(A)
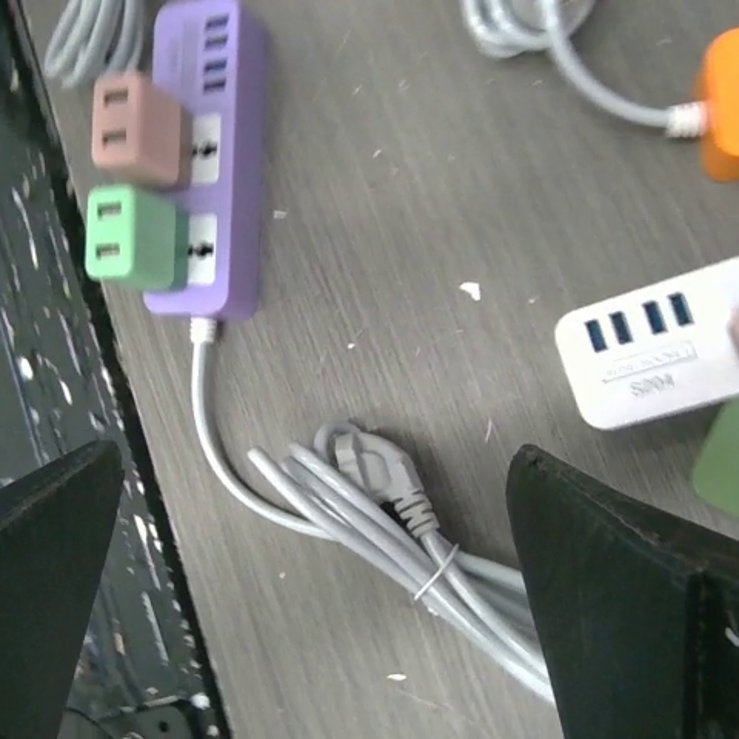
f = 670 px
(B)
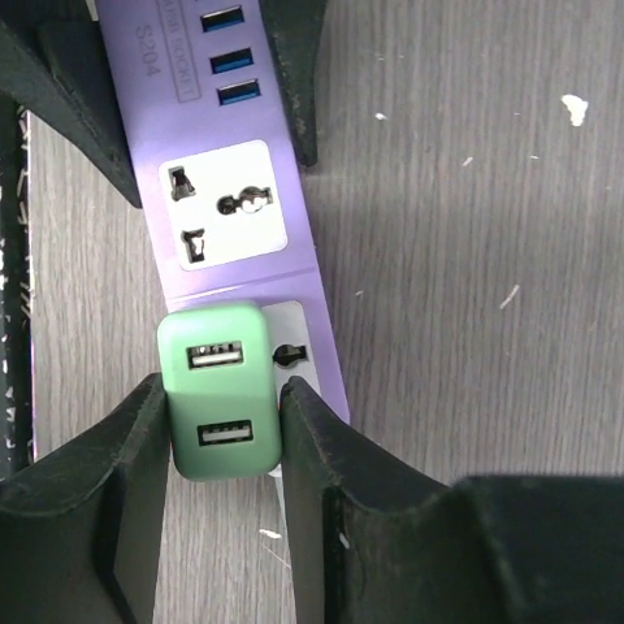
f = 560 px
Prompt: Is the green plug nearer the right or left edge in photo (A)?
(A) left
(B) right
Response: A

